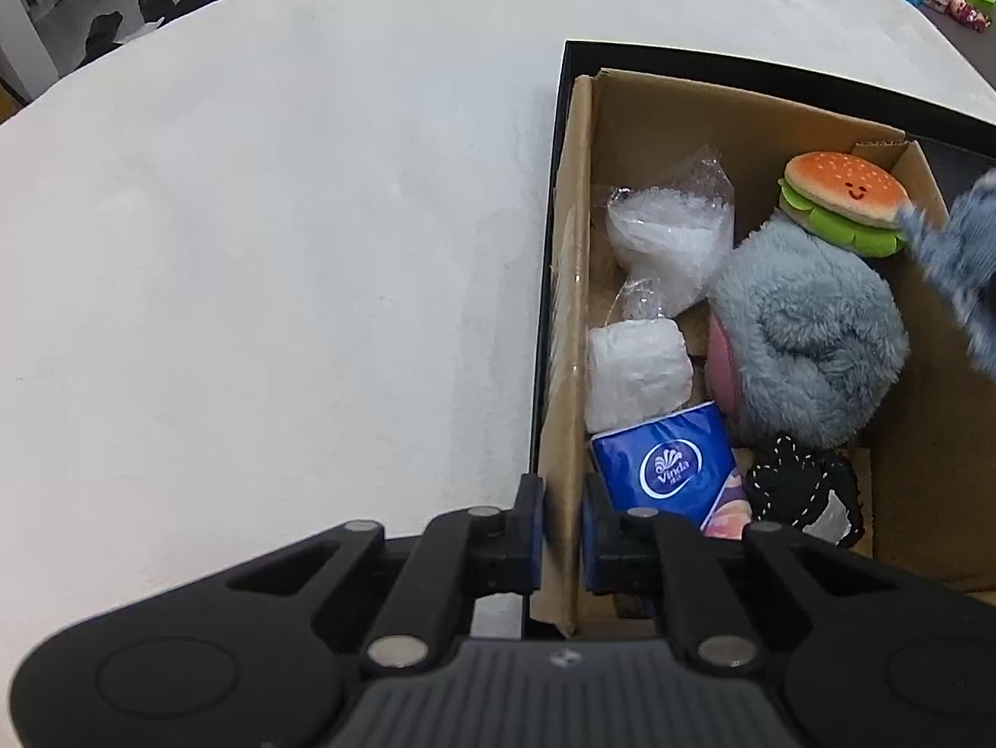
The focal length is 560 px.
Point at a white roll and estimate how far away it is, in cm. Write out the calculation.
Position in the image: (638, 374)
Endpoints: (625, 321), (644, 422)
Apparent size = √((644 − 625)² + (422 − 321)²) = 103 px
True size ≈ 3.7 cm
Depth = focal length × true size ÷ apparent size = 560 × 3.7 ÷ 103 = 20.1 cm
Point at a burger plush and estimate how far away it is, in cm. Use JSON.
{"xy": [846, 200], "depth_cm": 18.0}
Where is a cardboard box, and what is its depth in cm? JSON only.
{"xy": [941, 423], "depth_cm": 17.0}
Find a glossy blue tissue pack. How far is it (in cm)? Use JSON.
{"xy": [668, 465], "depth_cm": 18.8}
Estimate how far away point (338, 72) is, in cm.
34.2
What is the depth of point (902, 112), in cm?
30.7
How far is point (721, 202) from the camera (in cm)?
21.5
